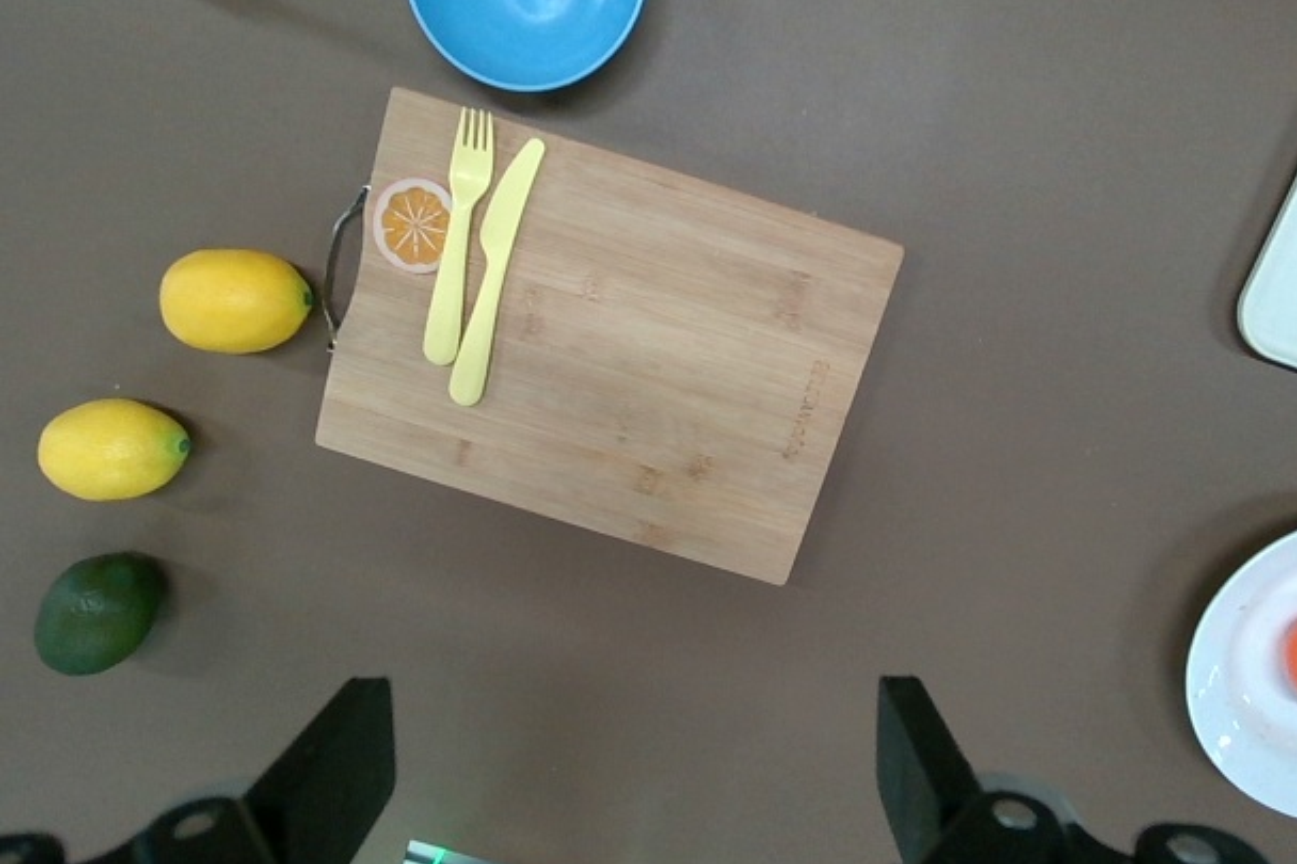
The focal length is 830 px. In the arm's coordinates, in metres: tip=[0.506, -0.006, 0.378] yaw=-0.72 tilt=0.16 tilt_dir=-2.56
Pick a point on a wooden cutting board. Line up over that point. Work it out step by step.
Wooden cutting board: at (690, 321)
Going straight down, the gripper lands at: (697, 341)
Error right in the image ~ -0.004 m
Error up in the image ~ 0.012 m
Image right, in the arm's axes = (cos(yaw), sin(yaw)) = (cos(-0.72), sin(-0.72)) = (0.752, -0.659)
Image up, in the arm's axes = (-sin(yaw), cos(yaw)) = (0.659, 0.752)
Move = error right * image right + error up * image up = -0.004 * (0.752, -0.659) + 0.012 * (0.659, 0.752) = (0.005, 0.012) m
Goal = tip + move = (0.506, -0.006) + (0.005, 0.012) = (0.511, 0.006) m
Distance to move = sqrt(0.005**2 + 0.012**2) = 0.013 m
Lined up before moving (within 0.02 m)? 0.013 < 0.02, so yes
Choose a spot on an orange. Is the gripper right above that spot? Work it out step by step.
Orange: at (410, 222)
Going straight down, the gripper lands at: (697, 341)
Error right in the image ~ -0.176 m
Error up in the image ~ 0.077 m
Image right, in the arm's axes = (cos(yaw), sin(yaw)) = (cos(-0.72), sin(-0.72)) = (0.752, -0.659)
Image up, in the arm's axes = (-sin(yaw), cos(yaw)) = (0.659, 0.752)
Move = error right * image right + error up * image up = -0.176 * (0.752, -0.659) + 0.077 * (0.659, 0.752) = (-0.082, 0.174) m
Goal = tip + move = (0.506, -0.006) + (-0.082, 0.174) = (0.424, 0.168) m
Distance to move = sqrt((-0.082)**2 + 0.174**2) = 0.192 m
Lined up (within 0.02 m)? 0.192 >= 0.02, so no
